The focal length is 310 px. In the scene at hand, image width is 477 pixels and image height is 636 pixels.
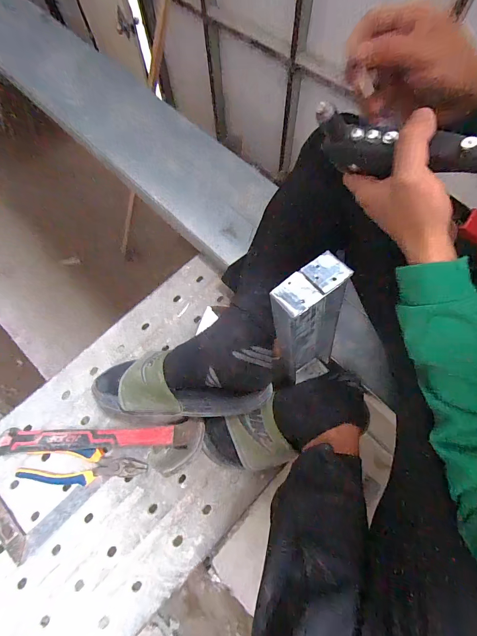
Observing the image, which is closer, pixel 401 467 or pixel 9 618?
pixel 401 467

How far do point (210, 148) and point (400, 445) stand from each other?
649 millimetres

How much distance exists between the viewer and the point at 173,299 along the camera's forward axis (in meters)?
0.608

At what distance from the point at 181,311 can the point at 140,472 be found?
0.286 meters

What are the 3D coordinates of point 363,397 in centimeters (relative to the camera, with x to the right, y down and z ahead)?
(17.9, 11.3, 44.1)

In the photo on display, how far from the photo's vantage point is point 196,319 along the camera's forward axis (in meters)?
0.589

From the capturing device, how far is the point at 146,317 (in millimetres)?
591

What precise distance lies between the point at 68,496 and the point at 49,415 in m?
0.136

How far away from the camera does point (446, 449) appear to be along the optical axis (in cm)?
26.7

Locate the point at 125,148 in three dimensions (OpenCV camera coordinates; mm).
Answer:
(-252, -379, 692)

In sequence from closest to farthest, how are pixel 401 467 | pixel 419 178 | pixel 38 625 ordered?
pixel 419 178 < pixel 401 467 < pixel 38 625

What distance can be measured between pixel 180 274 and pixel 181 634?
2423 mm

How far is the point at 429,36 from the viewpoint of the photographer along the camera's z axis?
259mm

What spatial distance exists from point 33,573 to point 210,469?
0.295m

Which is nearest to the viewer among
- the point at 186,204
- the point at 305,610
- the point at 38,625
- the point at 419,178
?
the point at 419,178

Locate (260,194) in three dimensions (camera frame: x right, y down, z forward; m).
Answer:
(0.043, -0.247, 0.617)

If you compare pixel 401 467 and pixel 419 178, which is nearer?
pixel 419 178

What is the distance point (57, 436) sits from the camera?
489 millimetres

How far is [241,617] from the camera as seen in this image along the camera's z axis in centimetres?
209.7

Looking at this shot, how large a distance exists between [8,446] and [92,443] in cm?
13.1

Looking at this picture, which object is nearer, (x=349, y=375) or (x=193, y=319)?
(x=349, y=375)

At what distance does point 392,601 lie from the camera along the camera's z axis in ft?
0.959

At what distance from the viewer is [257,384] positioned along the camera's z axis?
17.77 inches
